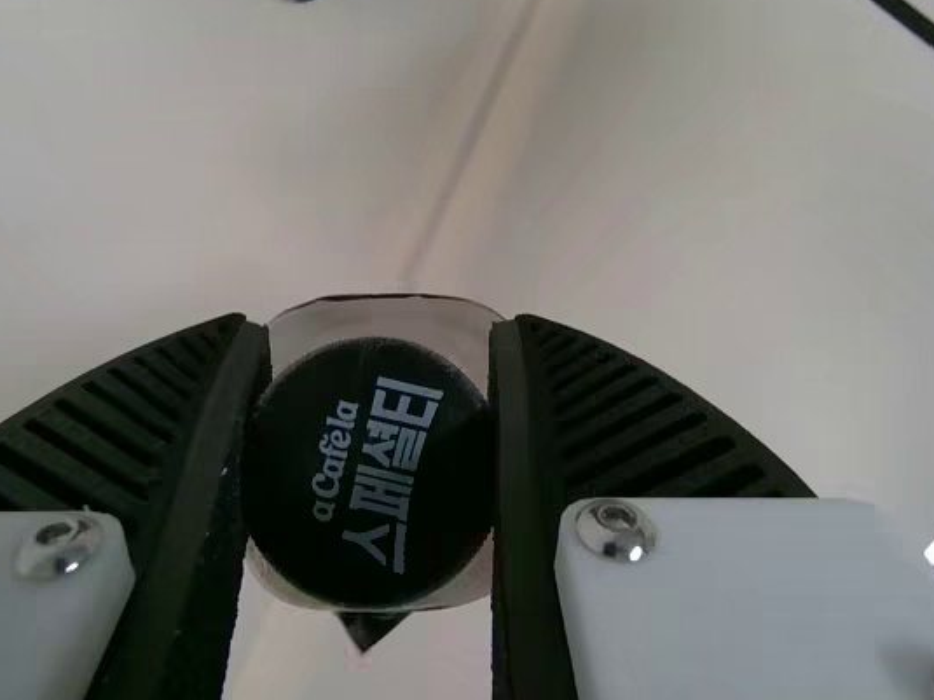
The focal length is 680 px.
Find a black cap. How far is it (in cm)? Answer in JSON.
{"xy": [367, 456], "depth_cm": 10.2}
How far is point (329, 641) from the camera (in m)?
0.284
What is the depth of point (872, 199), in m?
0.365
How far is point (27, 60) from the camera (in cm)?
38.3
